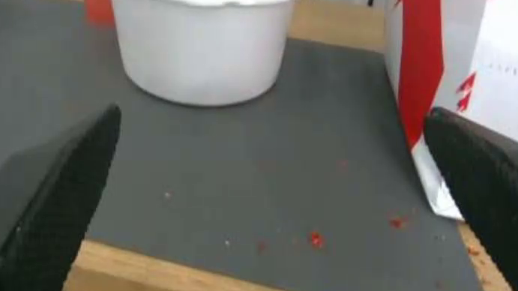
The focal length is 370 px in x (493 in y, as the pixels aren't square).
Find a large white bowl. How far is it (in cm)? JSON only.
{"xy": [203, 13], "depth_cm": 32.4}
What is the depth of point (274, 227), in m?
0.257
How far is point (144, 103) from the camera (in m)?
0.372
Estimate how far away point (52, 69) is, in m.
0.408
